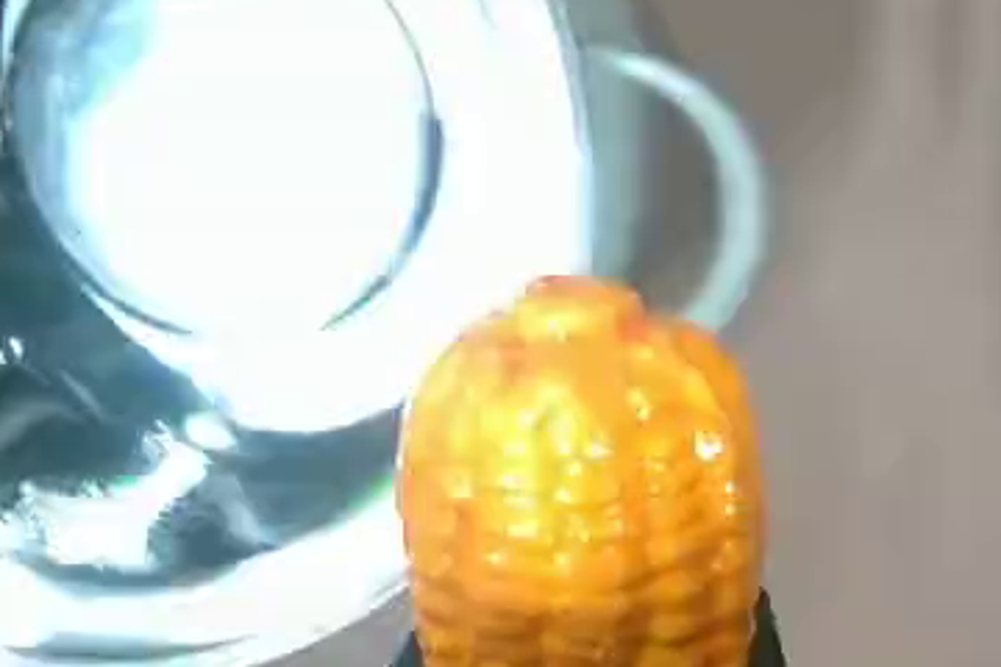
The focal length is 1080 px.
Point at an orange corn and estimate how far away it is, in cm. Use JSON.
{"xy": [582, 496], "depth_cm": 11.1}
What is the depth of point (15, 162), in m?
0.350
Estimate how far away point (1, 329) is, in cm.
35.3
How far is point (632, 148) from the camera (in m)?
0.357
